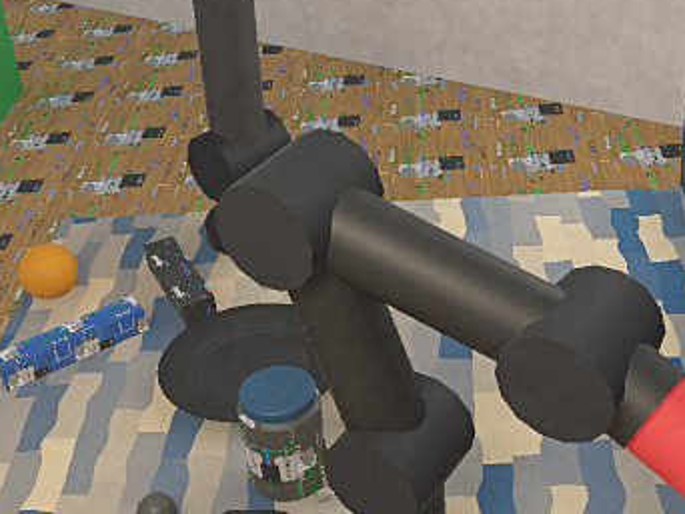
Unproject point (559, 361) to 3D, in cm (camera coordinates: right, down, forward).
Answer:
(15.8, 7.6, 82.0)

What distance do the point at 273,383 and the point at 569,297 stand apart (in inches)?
17.54

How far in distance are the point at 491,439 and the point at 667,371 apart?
48.1 cm

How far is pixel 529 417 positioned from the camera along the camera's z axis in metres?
0.87

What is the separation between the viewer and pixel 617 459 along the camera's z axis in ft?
4.09

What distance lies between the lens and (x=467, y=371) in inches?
55.09

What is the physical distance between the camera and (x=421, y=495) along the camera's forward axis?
3.132 feet

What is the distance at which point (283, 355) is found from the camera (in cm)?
145.5

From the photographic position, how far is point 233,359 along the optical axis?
145.8cm

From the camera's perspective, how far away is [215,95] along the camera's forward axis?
1553 mm

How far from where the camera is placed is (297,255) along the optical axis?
2.870 ft

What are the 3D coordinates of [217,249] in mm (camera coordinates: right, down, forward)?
(-187, -12, 1679)

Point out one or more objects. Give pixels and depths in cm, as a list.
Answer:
- box (179, 281): 156.0 cm
